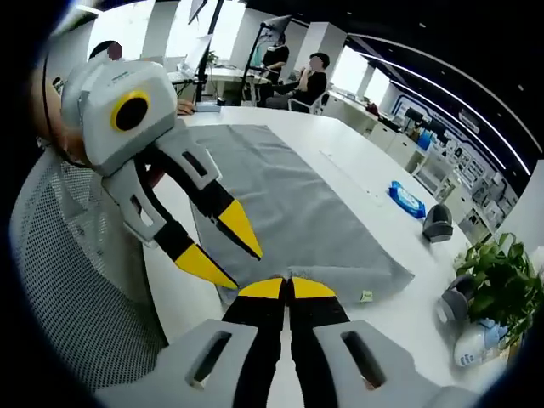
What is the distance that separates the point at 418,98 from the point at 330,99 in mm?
4554

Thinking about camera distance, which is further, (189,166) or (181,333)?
(181,333)

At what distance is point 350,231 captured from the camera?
0.368 m

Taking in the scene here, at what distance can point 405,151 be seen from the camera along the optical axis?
6.853 ft

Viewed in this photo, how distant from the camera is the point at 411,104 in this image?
184.90 inches

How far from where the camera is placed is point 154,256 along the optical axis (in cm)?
21.3

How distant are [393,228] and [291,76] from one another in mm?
4219

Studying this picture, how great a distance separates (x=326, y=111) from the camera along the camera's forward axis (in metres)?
3.253

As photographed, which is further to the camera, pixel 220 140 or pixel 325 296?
pixel 220 140

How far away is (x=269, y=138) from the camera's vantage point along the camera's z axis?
588mm

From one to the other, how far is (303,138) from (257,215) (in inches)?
18.44

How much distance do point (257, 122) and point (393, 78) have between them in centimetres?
712.7

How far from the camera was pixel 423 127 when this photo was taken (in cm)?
383.7

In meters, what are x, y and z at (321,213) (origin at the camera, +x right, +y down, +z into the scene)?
(0.087, 0.032, 0.383)

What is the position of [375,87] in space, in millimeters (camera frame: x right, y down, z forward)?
(3366, -4027, 4894)

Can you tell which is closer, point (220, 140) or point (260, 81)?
point (220, 140)

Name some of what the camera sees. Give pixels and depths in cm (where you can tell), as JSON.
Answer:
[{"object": "grey towel", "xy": [297, 212], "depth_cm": 36.4}, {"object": "wipes packet", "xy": [409, 197], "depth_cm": 54.9}, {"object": "mesh chair", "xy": [76, 280]}, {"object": "potted plant", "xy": [501, 285]}, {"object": "tape roll", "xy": [439, 225]}, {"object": "white table", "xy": [399, 327], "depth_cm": 21.5}]

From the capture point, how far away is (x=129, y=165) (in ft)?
0.314
